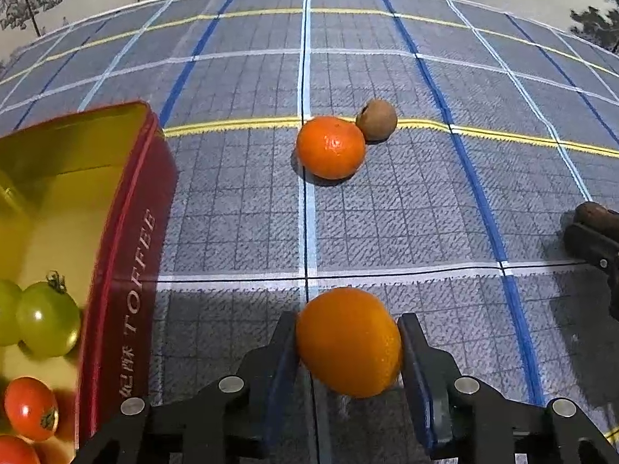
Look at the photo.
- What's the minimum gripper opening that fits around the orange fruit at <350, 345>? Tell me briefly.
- The real-world width of the orange fruit at <350, 345> is close to 3.1cm.
